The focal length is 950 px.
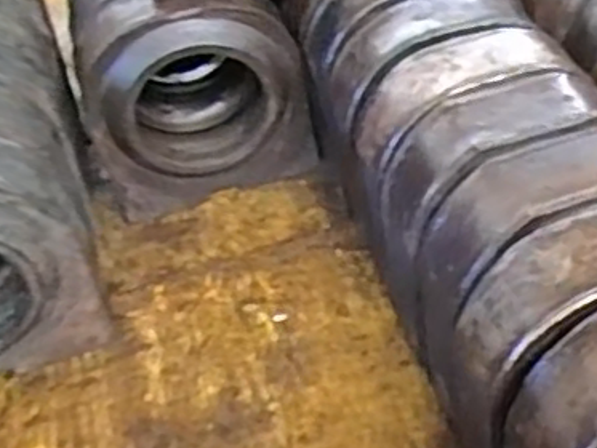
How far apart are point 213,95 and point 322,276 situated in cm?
35.3

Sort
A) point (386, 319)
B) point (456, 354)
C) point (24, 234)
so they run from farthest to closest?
point (386, 319) > point (24, 234) > point (456, 354)

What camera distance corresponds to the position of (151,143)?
1362mm

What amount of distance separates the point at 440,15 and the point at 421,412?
18.12 inches

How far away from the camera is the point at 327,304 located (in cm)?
121.3

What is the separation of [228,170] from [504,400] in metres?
0.68

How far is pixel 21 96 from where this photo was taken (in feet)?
4.00

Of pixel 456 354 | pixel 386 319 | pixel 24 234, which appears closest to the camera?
pixel 456 354

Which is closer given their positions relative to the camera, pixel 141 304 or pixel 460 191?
pixel 460 191

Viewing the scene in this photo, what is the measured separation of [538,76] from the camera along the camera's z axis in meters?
1.00

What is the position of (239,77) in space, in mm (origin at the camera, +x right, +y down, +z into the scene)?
(-86, -216, 1406)

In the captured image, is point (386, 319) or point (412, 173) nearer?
point (412, 173)

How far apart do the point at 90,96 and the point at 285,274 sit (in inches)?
13.35

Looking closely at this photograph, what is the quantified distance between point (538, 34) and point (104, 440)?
26.86 inches

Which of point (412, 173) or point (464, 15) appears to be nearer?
point (412, 173)

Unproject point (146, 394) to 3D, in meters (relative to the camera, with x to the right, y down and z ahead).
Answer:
(-0.171, 0.193, 1.158)

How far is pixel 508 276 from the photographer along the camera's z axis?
0.83 meters

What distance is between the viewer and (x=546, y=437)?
0.76m

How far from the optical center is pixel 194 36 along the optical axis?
124.0 centimetres

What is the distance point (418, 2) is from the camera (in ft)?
3.73

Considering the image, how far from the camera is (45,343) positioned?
1173 mm

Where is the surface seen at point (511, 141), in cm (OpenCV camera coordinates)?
(21.2, -8.1, 92.8)

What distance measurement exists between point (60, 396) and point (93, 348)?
0.07 m
